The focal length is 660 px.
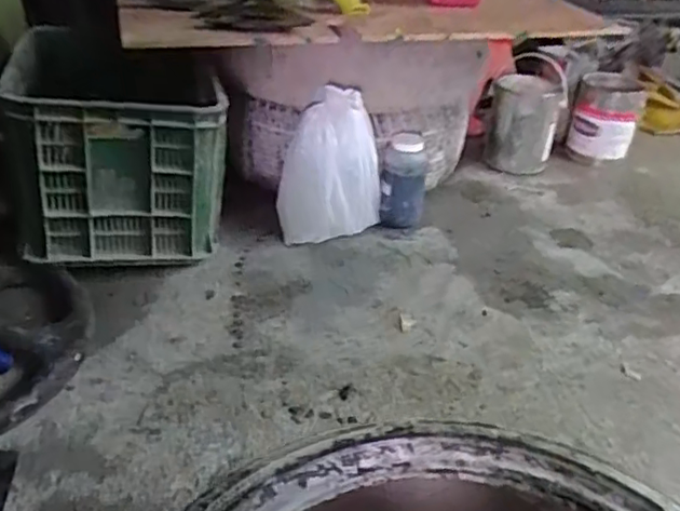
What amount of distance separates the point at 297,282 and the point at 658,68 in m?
1.761

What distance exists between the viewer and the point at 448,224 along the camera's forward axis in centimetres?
146.6

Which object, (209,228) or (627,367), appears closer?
(627,367)

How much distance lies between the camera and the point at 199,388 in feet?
3.397

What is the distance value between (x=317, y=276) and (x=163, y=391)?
1.365 ft

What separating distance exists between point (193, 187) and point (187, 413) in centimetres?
44.7

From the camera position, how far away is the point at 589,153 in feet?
5.975

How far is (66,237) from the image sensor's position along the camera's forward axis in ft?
4.109

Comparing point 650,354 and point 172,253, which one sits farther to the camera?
point 172,253

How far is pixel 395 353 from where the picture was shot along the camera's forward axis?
1.121 meters

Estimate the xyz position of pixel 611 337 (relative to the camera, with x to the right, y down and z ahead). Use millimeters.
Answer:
(483, 146, 1174)

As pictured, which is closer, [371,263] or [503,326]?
[503,326]

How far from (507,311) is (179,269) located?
2.118 feet

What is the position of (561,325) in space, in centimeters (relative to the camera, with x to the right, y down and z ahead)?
(40.1, 12.7, 119.5)

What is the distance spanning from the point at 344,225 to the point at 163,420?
2.028 ft

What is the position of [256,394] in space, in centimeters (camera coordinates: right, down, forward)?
(-12.9, 21.5, 102.5)

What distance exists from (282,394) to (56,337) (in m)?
0.382

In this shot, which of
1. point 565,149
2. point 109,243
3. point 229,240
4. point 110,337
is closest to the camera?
point 110,337

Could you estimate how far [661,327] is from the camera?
1209mm

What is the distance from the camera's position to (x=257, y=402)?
100.8 centimetres

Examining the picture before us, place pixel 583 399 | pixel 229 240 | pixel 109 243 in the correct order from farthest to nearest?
pixel 229 240, pixel 109 243, pixel 583 399

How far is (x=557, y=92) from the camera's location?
1.702 m

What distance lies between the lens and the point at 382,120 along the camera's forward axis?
4.894 ft
